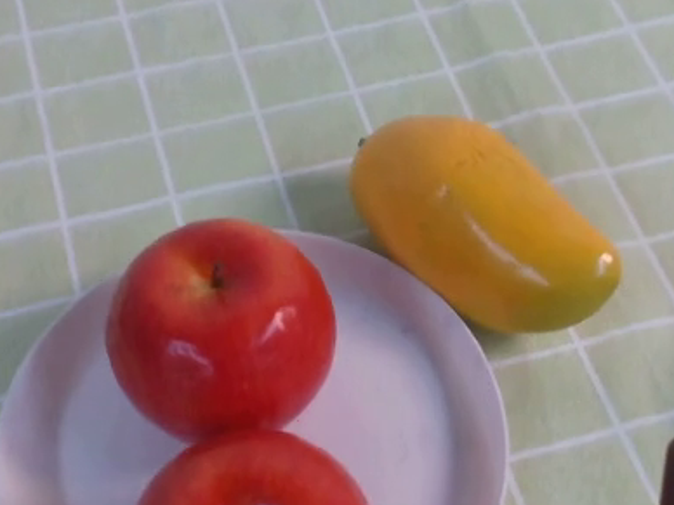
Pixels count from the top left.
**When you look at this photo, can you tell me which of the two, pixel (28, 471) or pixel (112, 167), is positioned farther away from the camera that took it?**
pixel (112, 167)

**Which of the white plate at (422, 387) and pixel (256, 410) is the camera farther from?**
white plate at (422, 387)

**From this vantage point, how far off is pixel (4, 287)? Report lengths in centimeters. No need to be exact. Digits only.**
43

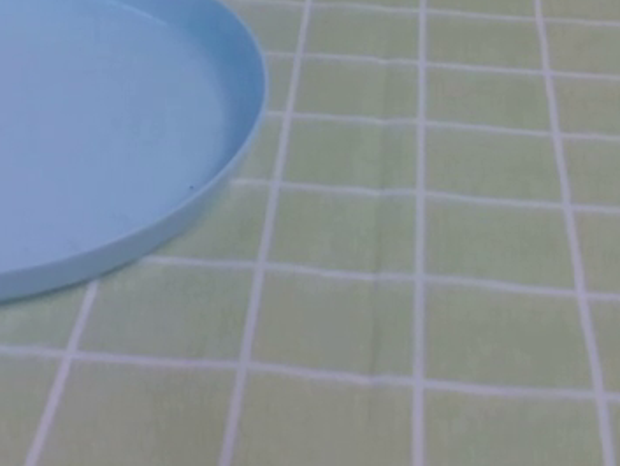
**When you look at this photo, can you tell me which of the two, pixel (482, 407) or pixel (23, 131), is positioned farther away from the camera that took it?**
pixel (23, 131)

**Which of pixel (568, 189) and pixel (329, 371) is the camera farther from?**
pixel (568, 189)

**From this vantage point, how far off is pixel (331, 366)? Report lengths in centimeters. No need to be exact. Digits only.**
30

